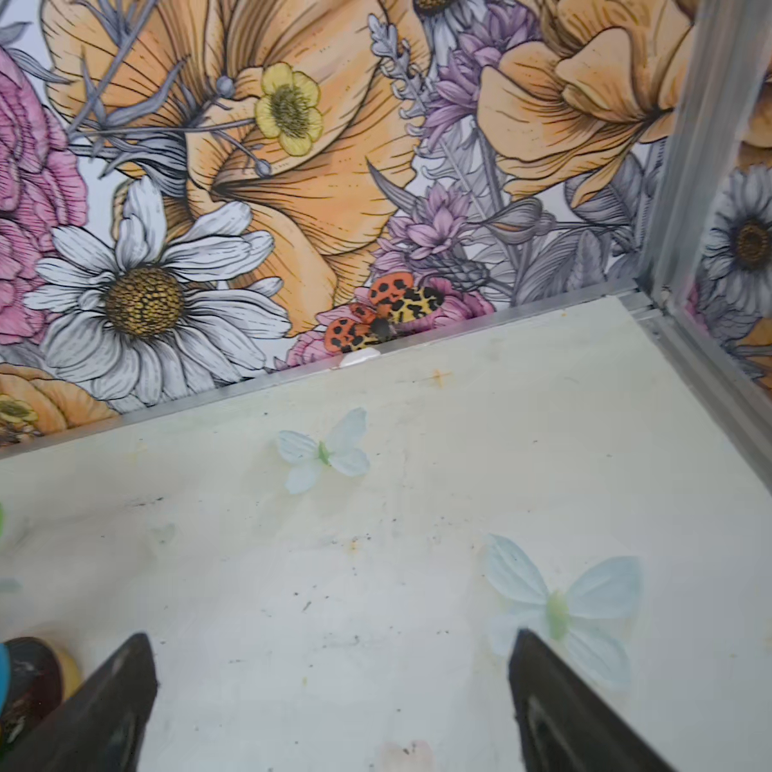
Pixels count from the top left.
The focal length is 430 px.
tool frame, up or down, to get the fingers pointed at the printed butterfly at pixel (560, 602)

down

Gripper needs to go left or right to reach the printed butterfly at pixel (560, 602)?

right

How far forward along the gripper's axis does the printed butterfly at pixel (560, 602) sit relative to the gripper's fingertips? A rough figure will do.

around 15 centimeters

